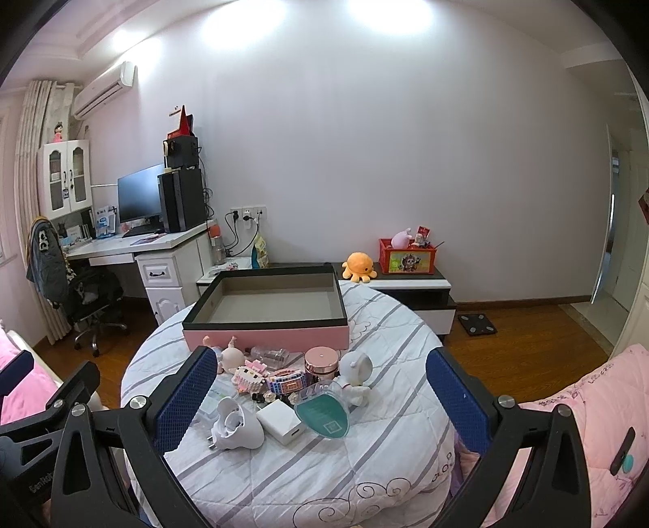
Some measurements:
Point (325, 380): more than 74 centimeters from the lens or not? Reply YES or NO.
NO.

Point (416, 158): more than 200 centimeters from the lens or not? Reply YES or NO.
NO.

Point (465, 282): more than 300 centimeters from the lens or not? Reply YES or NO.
NO.

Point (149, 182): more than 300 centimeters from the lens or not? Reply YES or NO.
NO.

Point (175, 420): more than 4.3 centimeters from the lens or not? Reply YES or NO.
YES.

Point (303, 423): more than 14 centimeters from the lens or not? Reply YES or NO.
YES.

